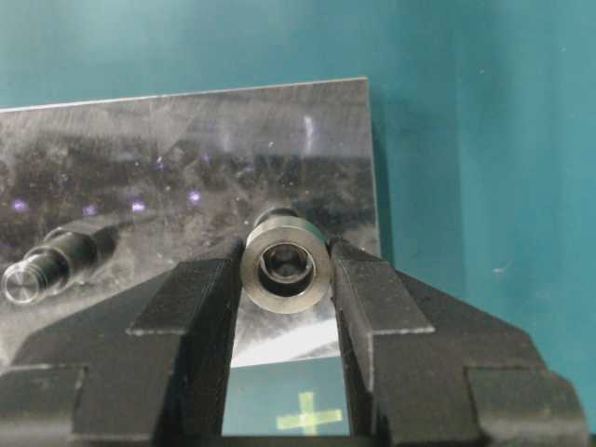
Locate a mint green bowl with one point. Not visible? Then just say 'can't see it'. can't see it
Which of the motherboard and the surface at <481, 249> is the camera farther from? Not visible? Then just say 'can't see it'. can't see it
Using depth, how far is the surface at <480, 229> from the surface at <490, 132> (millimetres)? about 38 millimetres
